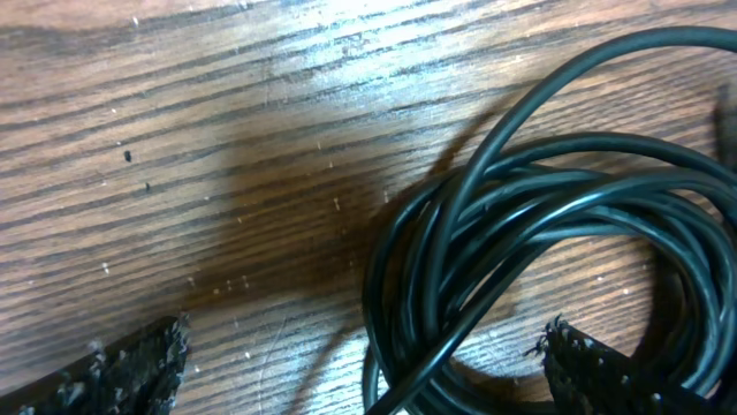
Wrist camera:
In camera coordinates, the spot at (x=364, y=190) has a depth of 3.8 inches.
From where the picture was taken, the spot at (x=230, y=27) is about 3.4 inches away.
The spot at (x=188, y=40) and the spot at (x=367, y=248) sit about 2.6 inches from each other.
